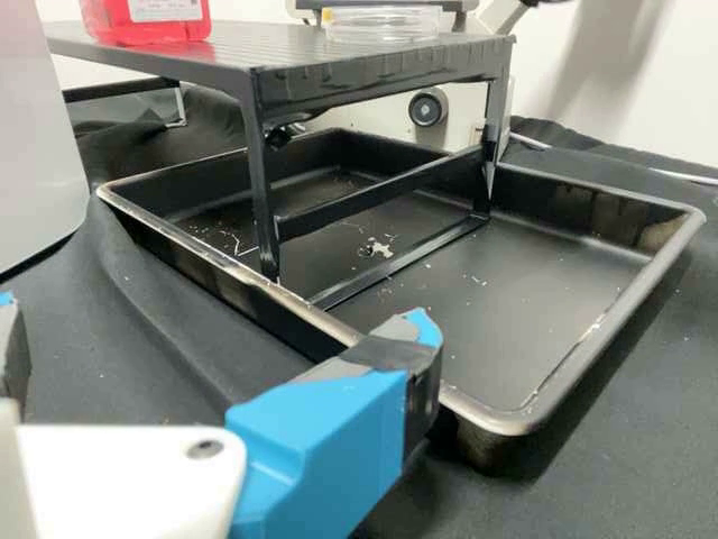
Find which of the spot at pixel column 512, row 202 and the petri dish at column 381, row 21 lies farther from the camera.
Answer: the spot at pixel column 512, row 202
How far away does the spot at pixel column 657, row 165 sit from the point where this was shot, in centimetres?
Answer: about 58.9 centimetres
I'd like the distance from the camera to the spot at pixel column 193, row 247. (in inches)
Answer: about 12.8 inches
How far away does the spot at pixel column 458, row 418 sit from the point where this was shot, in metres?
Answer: about 0.204 metres
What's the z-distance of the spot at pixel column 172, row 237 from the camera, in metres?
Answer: about 0.340 metres
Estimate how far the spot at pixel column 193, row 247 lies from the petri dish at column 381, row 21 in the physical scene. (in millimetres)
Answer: about 202 millimetres
